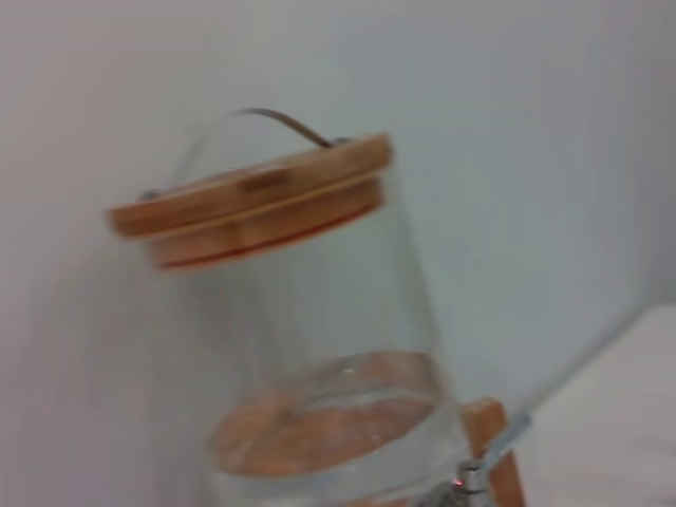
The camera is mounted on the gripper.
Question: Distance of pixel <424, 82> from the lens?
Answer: 20.6 inches

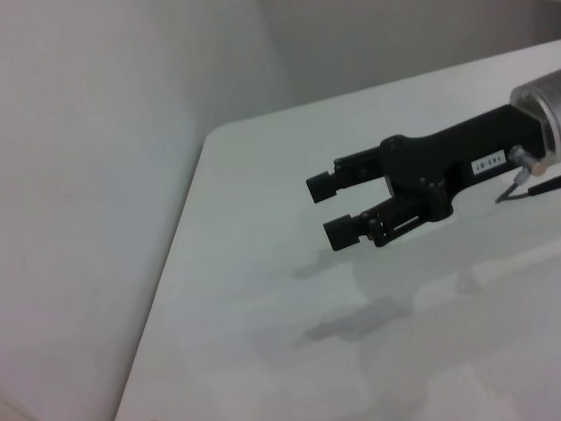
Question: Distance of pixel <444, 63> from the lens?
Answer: 36.4 inches

